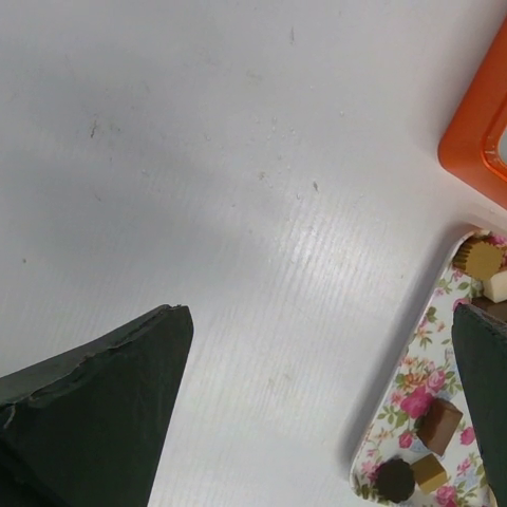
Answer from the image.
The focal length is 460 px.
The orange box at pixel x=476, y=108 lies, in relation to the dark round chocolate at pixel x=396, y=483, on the right side of it in the image.
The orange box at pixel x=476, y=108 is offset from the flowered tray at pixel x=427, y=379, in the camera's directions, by 2 cm to the right, 19 cm up and 5 cm back.
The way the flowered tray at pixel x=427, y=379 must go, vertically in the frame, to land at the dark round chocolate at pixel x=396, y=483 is down.
